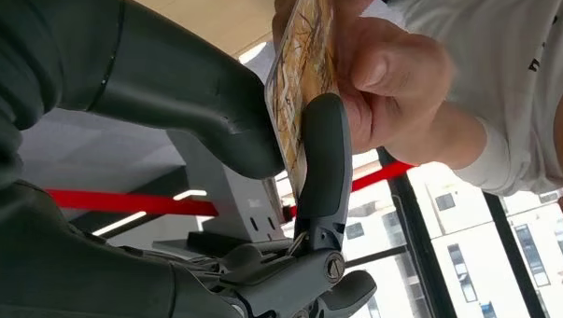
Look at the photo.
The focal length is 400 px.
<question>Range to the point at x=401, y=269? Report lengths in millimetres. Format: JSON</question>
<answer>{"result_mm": 3618}</answer>
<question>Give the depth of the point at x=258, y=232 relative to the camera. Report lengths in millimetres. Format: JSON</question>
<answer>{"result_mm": 1278}</answer>
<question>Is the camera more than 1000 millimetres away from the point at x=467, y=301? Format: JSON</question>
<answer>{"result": true}</answer>
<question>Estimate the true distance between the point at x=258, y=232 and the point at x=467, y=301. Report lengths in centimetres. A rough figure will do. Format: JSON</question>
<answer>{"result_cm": 274}</answer>
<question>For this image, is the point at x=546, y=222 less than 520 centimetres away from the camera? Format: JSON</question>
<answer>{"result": true}</answer>
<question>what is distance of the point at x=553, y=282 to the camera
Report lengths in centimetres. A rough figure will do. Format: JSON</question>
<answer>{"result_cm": 299}</answer>
